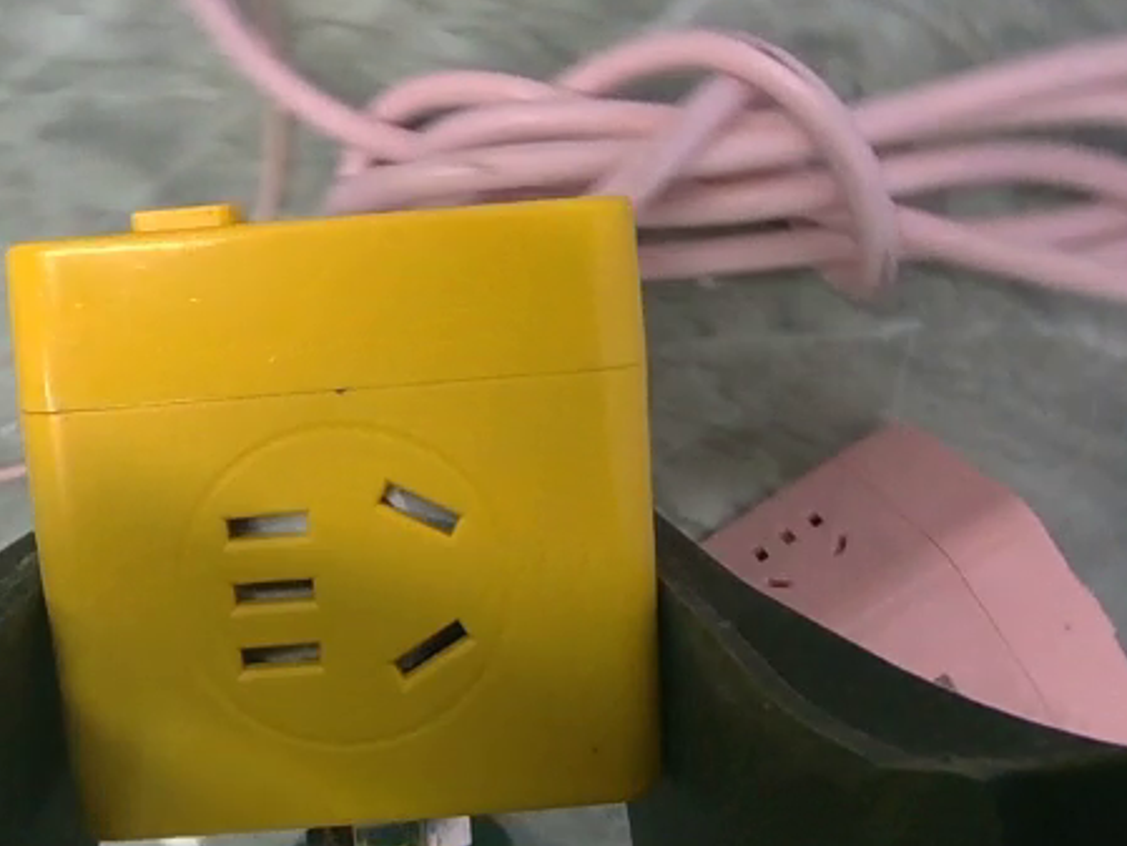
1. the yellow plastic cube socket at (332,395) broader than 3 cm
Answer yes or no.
yes
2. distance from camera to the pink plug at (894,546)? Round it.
Depth: 19 cm.
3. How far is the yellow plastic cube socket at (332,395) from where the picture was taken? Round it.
The yellow plastic cube socket at (332,395) sits about 10 cm away.
